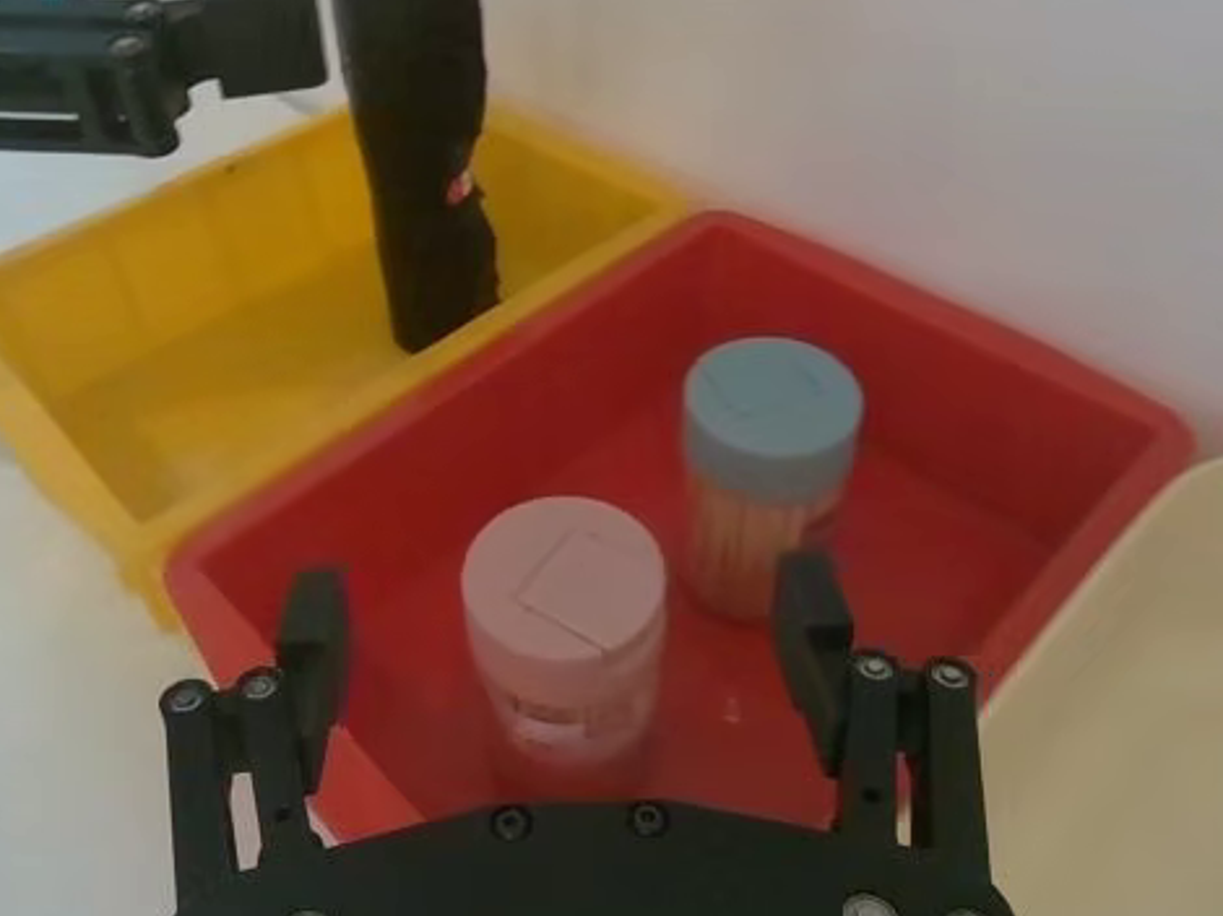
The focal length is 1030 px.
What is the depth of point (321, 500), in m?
0.298
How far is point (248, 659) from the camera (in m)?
0.252
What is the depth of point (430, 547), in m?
0.344
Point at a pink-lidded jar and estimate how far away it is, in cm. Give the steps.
Pixel: (565, 573)
Opposite edges: (472, 644), (662, 644)
Size in the image = 662 - 472 = 190 px
Physical size ≈ 4.5 cm
Distance from the camera = focal length · physical size / size in the image = 1030 · 4.5 / 190 = 24.4 cm
